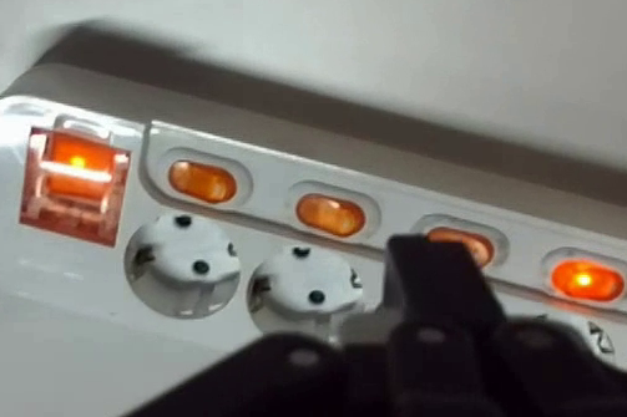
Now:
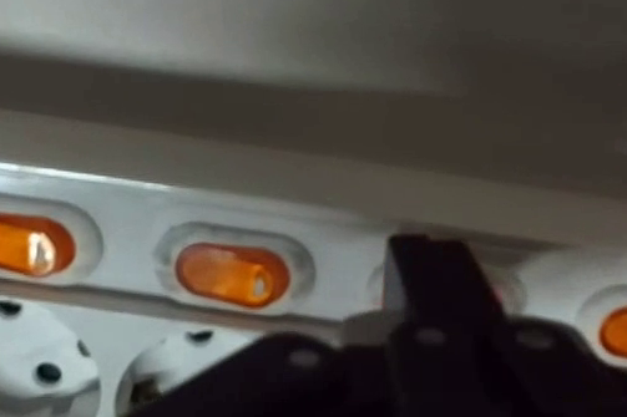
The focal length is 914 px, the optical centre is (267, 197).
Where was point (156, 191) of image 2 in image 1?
[420, 193]
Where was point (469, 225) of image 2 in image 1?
[608, 234]
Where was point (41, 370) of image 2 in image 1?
[312, 294]
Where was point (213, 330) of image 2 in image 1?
hidden
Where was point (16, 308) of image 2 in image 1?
[306, 253]
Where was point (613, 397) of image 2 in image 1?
on the gripper
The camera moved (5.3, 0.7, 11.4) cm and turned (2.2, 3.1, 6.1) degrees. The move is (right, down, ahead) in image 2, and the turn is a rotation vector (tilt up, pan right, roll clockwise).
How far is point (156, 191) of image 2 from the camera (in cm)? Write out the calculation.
In image 1: (420, 193)
Lens distortion: small
Without the rotation = (420, 193) rotated by (-2.2, -3.1, -6.1) degrees = (370, 214)
Parallax in x = 370 - 156 = 214 px
Pixels from centre = 370 - 267 = 103 px
Depth = (focal length * move right - pixels from centre * move ahead) / parallax = (914 * 5.3 - 103 * 11.4) / 214 = (4844.2 - 1174.2) / 214 = 3670 / 214 = 17.1 cm
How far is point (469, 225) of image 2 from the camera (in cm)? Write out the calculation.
In image 1: (608, 234)
Lens distortion: small
Without the rotation = (608, 234) rotated by (-2.2, -3.1, -6.1) degrees = (557, 235)
Parallax in x = 557 - 469 = 88 px
Pixels from centre = 557 - 267 = 290 px
Depth = (focal length * move right - pixels from centre * move ahead) / parallax = (914 * 5.3 - 290 * 11.4) / 88 = (4844.2 - 3306) / 88 = 1538.2 / 88 = 17.5 cm
